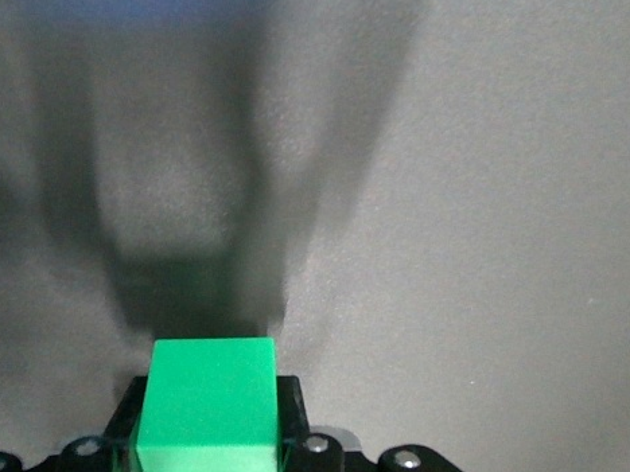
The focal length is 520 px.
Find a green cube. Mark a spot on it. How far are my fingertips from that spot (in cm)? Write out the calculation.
Where the fingertips would meet: pixel (216, 428), depth ≈ 16.4 cm
Green cube: pixel (207, 435), depth ≈ 12.5 cm
Forward = object depth − fingertip depth = 12.5 − 16.4 = -3.9 cm
Right of the fingertips ≈ 0.0 cm
Down from the fingertips ≈ -1.3 cm
Total distance = √(forward² + right² + down²) = √((-3.9)² + 0.0² + (-1.3)²) = 4.1 cm
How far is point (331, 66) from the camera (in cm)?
11.9
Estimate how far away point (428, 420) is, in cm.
19.8
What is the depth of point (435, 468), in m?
0.106
